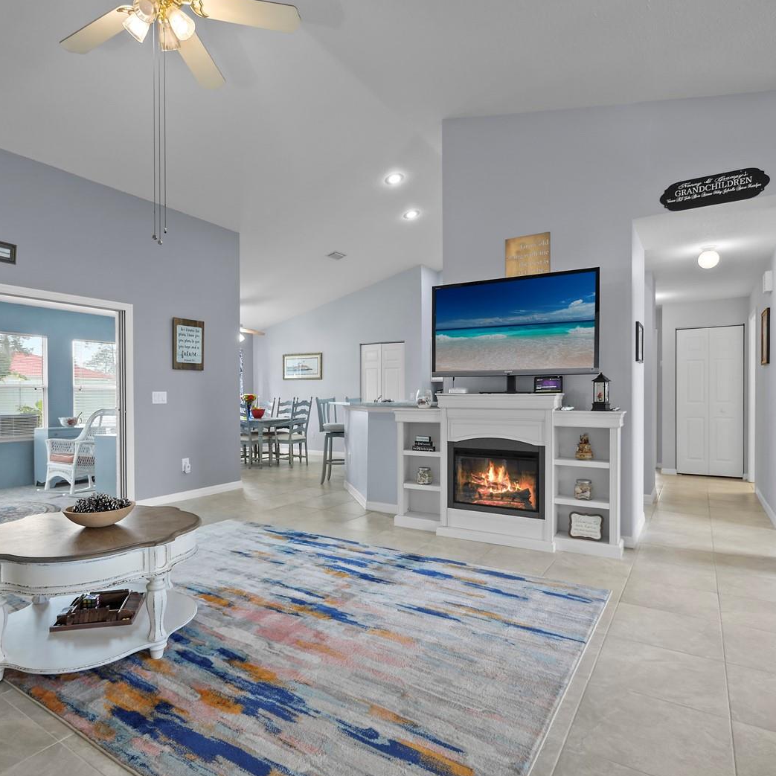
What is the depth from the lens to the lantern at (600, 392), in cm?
350.0
